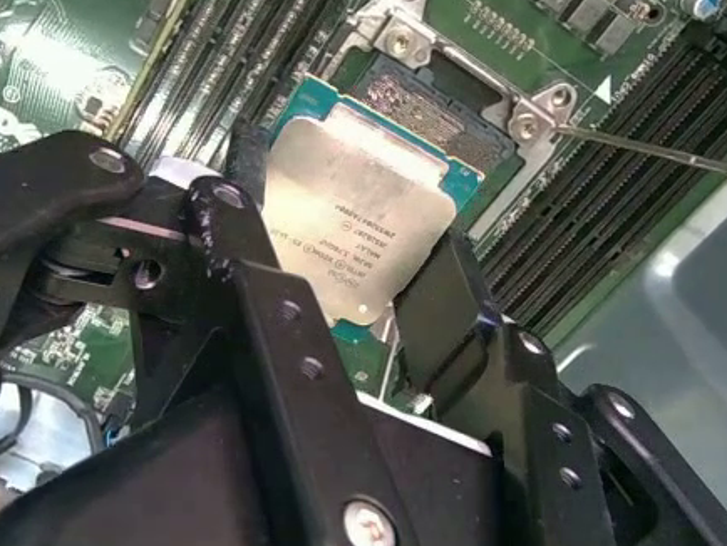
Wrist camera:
Guess how far the surface at [210, 86] is from the lens. Use a full sentence.
Along the camera's viewing axis, the surface at [210, 86] is 19.1 cm out.

Guess how far the surface at [123, 273] is from the lens. Use a full sentence.
Along the camera's viewing axis, the surface at [123, 273] is 10.0 cm out.

Guess how far the surface at [91, 82] is from the lens. Use a full sentence.
Along the camera's viewing axis, the surface at [91, 82] is 19.0 cm out.

Guess how far the surface at [376, 364] is from the lens. Use a full sentence.
Along the camera's viewing axis, the surface at [376, 364] is 25.3 cm out.

